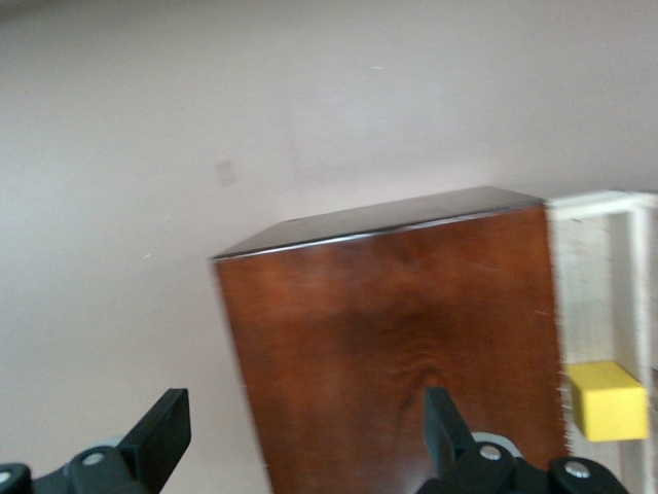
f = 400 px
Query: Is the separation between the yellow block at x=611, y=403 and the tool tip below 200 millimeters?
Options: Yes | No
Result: No
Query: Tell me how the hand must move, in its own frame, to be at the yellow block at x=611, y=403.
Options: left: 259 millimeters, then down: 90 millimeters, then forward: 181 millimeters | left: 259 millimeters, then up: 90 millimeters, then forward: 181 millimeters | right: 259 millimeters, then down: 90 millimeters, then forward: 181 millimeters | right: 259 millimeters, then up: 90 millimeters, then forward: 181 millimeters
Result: right: 259 millimeters, then down: 90 millimeters, then forward: 181 millimeters
